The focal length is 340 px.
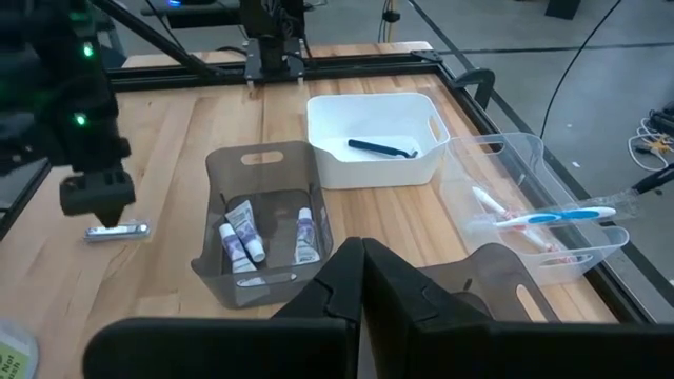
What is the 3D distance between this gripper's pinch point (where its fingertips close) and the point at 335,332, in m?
0.074

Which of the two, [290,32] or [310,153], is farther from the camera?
[290,32]

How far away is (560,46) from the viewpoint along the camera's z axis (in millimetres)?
3116

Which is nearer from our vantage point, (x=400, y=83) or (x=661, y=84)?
(x=400, y=83)

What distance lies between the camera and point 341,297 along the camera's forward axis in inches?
2.59

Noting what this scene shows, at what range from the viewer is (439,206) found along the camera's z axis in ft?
1.599

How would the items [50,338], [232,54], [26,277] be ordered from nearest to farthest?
[50,338], [26,277], [232,54]

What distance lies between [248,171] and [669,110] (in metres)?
2.747

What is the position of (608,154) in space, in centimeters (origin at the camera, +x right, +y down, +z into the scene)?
(163.5, -21.8, 200.6)

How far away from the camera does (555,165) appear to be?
1922 mm

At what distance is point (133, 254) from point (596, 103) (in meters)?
3.000

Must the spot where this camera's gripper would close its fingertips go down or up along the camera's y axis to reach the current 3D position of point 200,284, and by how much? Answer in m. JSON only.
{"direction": "down", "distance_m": 0.093}

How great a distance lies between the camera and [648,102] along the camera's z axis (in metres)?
2.424

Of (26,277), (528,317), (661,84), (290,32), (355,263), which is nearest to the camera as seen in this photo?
(355,263)

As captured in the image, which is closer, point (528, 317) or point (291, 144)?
point (528, 317)

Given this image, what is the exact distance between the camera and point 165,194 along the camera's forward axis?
505 mm

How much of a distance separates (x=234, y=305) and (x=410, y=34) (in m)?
3.424

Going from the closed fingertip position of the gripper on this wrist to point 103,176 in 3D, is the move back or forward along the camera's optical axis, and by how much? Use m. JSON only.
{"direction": "forward", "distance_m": 0.208}

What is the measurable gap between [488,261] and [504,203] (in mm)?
165

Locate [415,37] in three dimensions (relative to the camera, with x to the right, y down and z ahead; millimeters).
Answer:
(777, -1458, 3219)

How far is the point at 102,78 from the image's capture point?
303 millimetres

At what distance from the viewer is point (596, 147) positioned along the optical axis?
2.046 metres

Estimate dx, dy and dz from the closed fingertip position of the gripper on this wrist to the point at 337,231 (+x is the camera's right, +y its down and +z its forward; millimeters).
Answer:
(-5, 35, 349)

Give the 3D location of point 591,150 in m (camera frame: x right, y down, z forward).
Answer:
(1.558, -0.247, 2.038)

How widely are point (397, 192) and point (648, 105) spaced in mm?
2910

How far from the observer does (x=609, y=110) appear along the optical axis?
2356mm

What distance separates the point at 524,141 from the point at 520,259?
0.222 m
